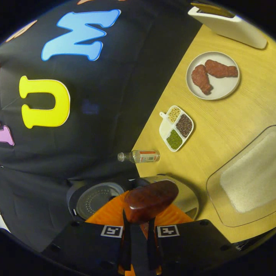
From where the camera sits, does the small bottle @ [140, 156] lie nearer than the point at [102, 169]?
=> Yep.
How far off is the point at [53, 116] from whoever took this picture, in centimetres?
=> ~51.7 cm.
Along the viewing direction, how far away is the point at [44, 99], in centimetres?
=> ~45.2 cm.
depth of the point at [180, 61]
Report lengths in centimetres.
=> ~48.5 cm.
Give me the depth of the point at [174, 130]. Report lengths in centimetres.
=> ~47.7 cm.
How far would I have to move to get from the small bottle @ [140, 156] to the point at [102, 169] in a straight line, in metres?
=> ~0.465 m.
